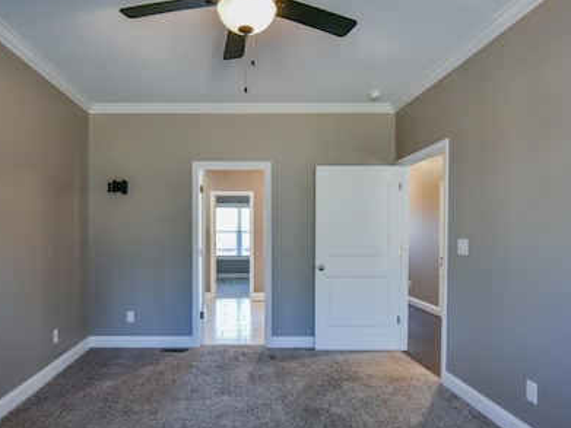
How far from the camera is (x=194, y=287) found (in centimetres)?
378

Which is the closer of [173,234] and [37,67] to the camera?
[37,67]

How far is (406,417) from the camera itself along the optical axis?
2.54m

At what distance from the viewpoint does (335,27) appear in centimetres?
194

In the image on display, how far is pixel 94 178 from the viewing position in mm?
3689

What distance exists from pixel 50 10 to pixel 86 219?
2086 mm

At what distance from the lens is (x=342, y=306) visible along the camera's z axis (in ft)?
12.7

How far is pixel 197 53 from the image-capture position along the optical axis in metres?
2.75

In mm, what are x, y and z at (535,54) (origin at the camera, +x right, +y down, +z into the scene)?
(1399, -896, 2400)

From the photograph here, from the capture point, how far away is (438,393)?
2.93 meters

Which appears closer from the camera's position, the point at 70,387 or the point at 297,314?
the point at 70,387

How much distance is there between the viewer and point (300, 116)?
4040 mm

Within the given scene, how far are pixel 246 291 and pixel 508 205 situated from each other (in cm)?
597

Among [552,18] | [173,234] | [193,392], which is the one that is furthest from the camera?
[173,234]

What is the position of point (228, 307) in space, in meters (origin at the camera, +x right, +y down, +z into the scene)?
(-1.01, 1.61, 5.99)

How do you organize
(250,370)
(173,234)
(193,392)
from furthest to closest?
(173,234) → (250,370) → (193,392)

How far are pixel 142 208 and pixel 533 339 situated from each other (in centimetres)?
342

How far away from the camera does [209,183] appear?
6943 millimetres

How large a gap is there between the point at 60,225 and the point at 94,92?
1.34 m

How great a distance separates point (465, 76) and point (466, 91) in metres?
0.12

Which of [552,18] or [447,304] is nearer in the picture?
[552,18]

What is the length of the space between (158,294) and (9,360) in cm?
160

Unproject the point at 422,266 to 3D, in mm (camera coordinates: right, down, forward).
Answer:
(2137, 885, 6164)
